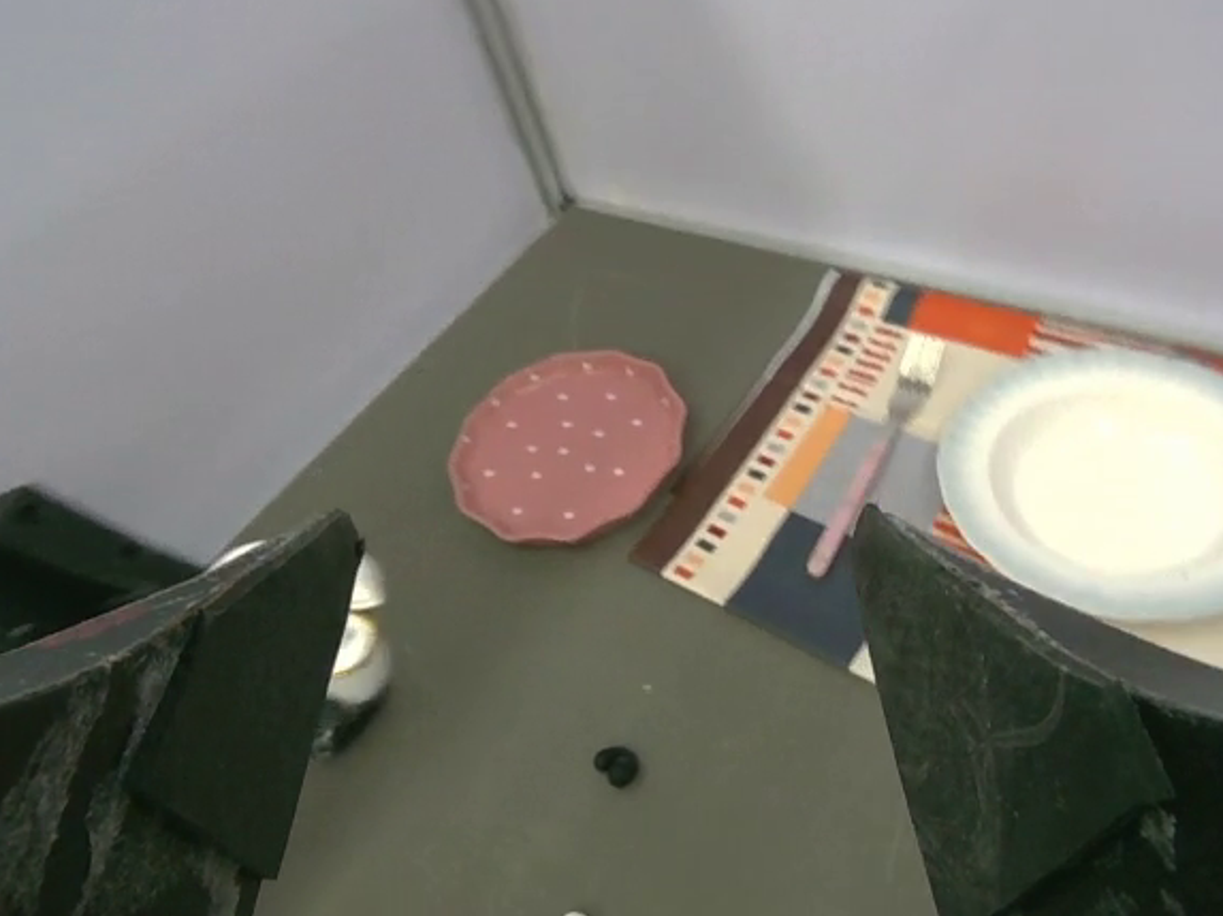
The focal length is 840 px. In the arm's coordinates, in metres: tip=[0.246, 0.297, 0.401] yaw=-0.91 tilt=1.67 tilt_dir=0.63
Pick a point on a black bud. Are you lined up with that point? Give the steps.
Black bud: pixel (615, 767)
Where the gripper would land if it went straight down: below the image
Error right in the image ≈ -0.093 m
Error up in the image ≈ 0.119 m
Image right, in the arm's axes = (cos(yaw), sin(yaw)) = (cos(-0.91), sin(-0.91)) = (0.614, -0.790)
Image up, in the arm's axes = (-sin(yaw), cos(yaw)) = (0.790, 0.614)
Move = error right * image right + error up * image up = -0.093 * (0.614, -0.790) + 0.119 * (0.790, 0.614) = (0.037, 0.147) m
Goal = tip + move = (0.246, 0.297) + (0.037, 0.147) = (0.283, 0.444) m
Length of the move = sqrt(0.037^2 + 0.147^2) = 0.152 m
Lined up (within 0.02 m)? 0.152 >= 0.02, so no
